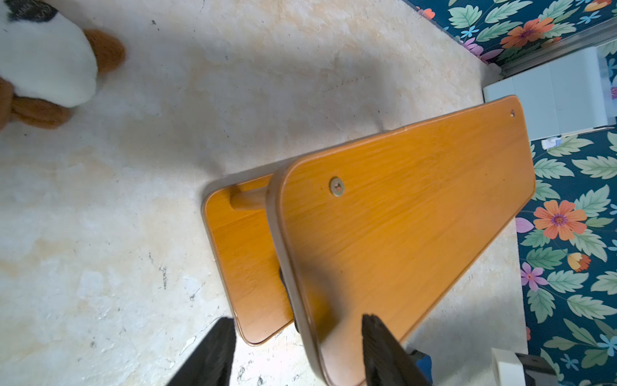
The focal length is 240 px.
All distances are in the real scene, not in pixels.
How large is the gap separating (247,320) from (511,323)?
653mm

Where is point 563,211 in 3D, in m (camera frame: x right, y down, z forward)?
(0.612, 0.040, 0.600)

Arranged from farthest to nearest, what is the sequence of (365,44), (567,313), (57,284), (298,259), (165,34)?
(567,313), (365,44), (165,34), (57,284), (298,259)

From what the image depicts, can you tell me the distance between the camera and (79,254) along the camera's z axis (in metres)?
0.165

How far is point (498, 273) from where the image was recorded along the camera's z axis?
54.6cm

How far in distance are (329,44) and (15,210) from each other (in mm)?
329

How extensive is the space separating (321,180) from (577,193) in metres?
0.787

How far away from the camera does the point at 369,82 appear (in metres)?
0.353

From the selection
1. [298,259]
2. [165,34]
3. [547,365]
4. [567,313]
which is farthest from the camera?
[567,313]

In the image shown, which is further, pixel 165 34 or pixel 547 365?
pixel 547 365

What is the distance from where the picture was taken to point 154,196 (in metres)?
0.192

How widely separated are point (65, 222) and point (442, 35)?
63.2cm

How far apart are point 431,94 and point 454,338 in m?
0.403

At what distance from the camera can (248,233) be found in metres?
0.225

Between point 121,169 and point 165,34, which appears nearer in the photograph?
point 121,169

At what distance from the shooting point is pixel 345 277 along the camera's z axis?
104mm

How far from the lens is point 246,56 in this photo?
248 millimetres

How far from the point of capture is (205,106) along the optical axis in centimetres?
22.0

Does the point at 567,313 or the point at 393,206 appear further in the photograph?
the point at 567,313

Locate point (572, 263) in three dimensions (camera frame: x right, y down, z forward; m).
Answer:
(0.618, 0.154, 0.587)

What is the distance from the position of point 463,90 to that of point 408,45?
7.61 inches

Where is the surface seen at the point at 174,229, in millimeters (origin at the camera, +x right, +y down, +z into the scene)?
(-110, 28, 198)

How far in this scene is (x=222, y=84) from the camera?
0.757 feet
